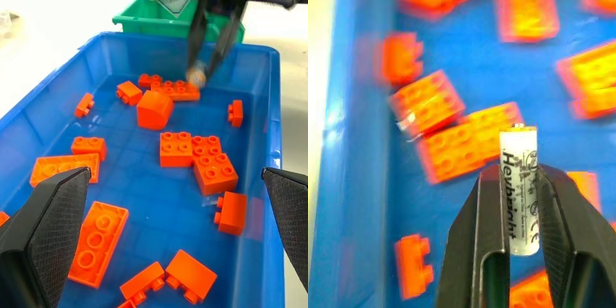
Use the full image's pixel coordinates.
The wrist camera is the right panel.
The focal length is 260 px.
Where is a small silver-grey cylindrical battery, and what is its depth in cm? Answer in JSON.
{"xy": [519, 190], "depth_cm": 9.0}
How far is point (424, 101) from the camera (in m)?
0.146
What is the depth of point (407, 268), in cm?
13.0
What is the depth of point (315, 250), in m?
0.088
